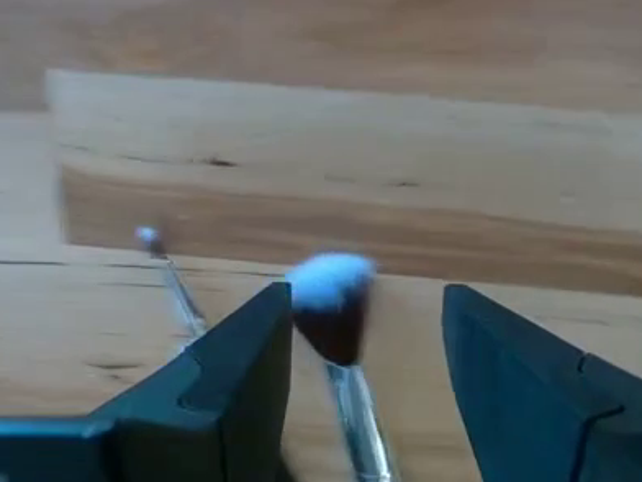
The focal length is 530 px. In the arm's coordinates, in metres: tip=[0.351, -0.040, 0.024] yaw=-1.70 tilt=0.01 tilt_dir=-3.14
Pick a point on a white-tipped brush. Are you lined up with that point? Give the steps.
White-tipped brush: at (331, 289)
Where the gripper would land: (369, 264)
Gap right in the picture ~ -0.009 m
Gap up in the picture ~ -0.006 m
Picture right, in the arm's axes = (cos(yaw), sin(yaw)) = (cos(-1.70), sin(-1.70)) = (-0.129, -0.992)
Picture up, in the arm's axes = (-sin(yaw), cos(yaw)) = (0.992, -0.129)
Move = gap right * picture right + gap up * picture up = -0.009 * (-0.129, -0.992) + (-0.006) * (0.992, -0.129) = (-0.005, 0.010) m
Goal = tip + move = (0.351, -0.040) + (-0.005, 0.010) = (0.346, -0.030) m
Length of the move = sqrt((-0.005)**2 + 0.010**2) = 0.011 m
Lined up (within 0.02 m)? 0.011 < 0.02, so yes
